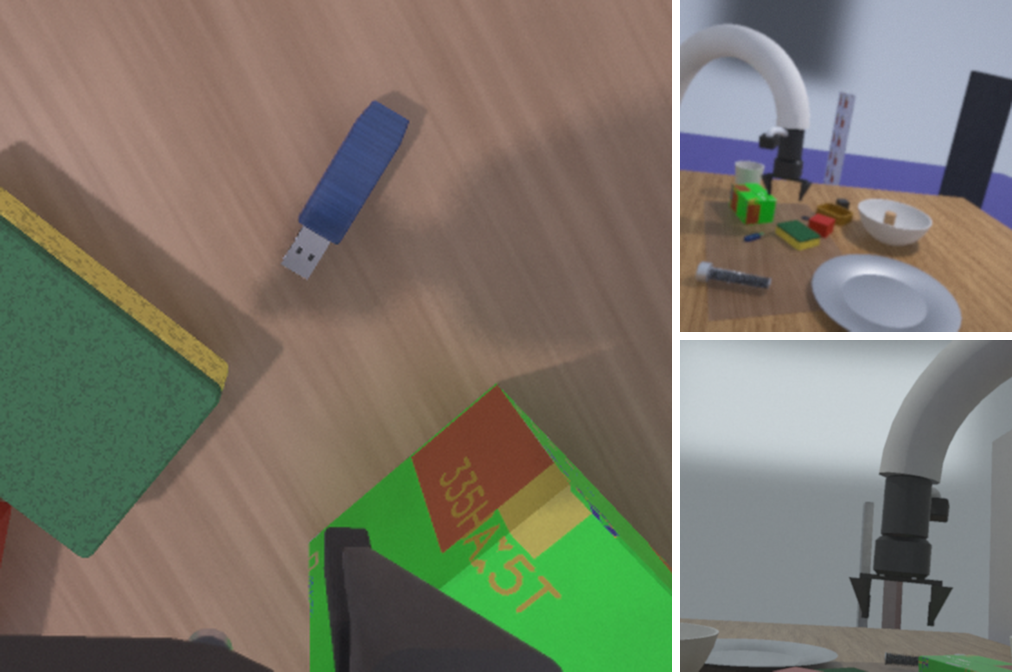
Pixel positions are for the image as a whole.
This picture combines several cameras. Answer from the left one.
Gripper needs to go left or right to reach the plug?
A. right
B. left
=> A. right
How far must you still advance to be level with the plug?
A. 3.8 centimetres
B. 1.9 centimetres
C. 7.6 centimetres
=> C. 7.6 centimetres
Given the wrist camera frame, should the end effector be moved up or down to point directly at the plug?
A. down
B. up
=> B. up
